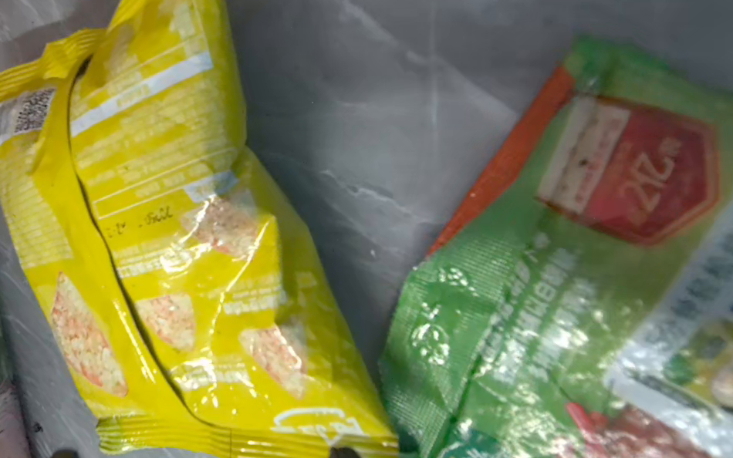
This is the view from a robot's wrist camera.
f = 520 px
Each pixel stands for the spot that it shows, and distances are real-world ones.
**What is the direct line distance between the spot at pixel (297, 378) and the spot at pixel (225, 139)?**
Around 5.9 centimetres.

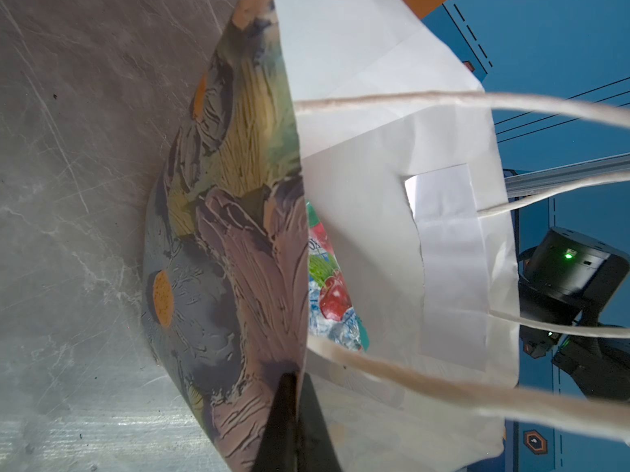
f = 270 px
**What is the direct line distance between the spot at pixel (428, 201) and the spot at pixel (422, 188)?**
Around 1.3 centimetres.

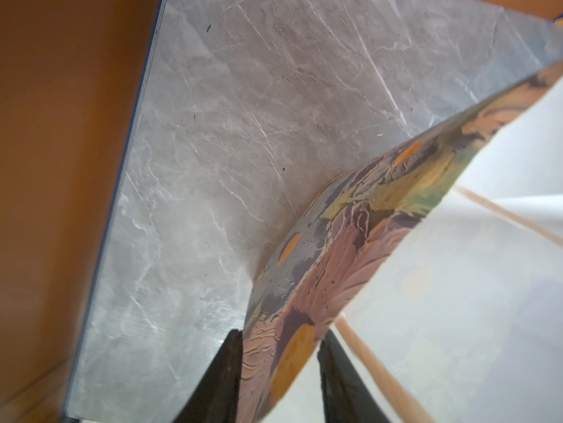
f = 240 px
**What is the direct line distance between the spot at pixel (16, 182) and the spot at pixel (449, 100)?**
Around 55.0 centimetres.

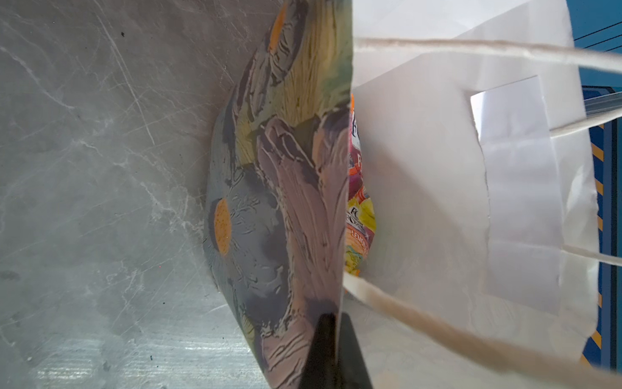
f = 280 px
**What is the direct line distance between the spot at pixel (98, 340) and the spot at pixel (20, 218)?**
Around 11.3 centimetres.

